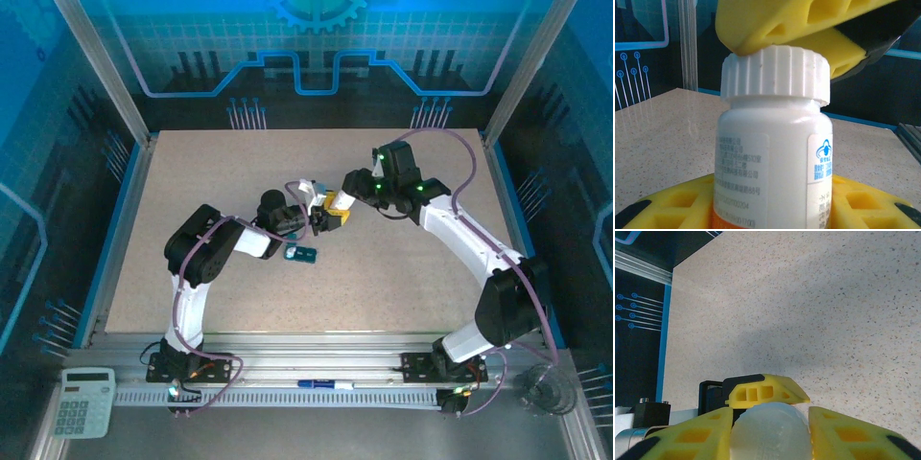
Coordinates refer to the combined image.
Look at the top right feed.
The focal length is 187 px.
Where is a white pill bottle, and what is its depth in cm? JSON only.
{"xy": [768, 158], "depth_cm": 5.3}
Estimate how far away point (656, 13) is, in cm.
51.2
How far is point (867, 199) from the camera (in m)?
0.070
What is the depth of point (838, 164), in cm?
36.1
